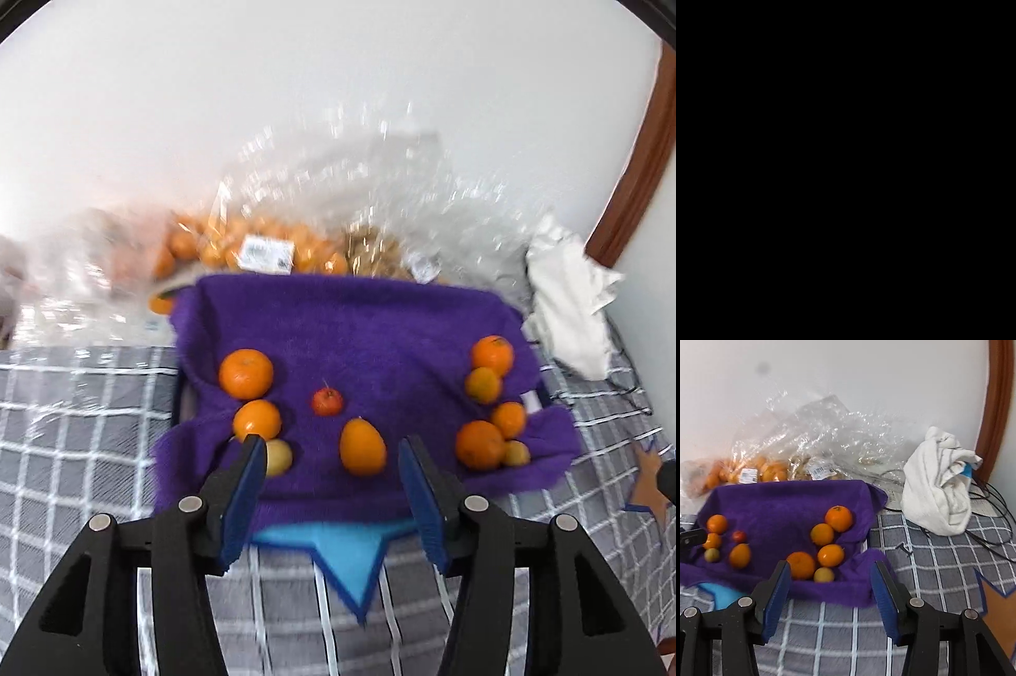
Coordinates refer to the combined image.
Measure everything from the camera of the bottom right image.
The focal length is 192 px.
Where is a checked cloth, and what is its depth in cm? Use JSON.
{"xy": [935, 560], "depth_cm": 26.0}
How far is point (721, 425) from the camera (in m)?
0.430
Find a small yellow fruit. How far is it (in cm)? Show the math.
Pixel: (824, 574)
Edge pixels: (814, 574), (834, 574)
Apparent size = 834 - 814 = 20 px
Real size ≈ 2.6 cm
Depth = focal length · real size / apparent size = 192 · 2.6 / 20 = 25.0 cm
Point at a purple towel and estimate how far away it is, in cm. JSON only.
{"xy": [783, 504], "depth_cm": 36.9}
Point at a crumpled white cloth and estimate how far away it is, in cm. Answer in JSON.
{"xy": [938, 491], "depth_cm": 26.4}
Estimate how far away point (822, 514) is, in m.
0.341
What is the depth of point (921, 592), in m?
0.221
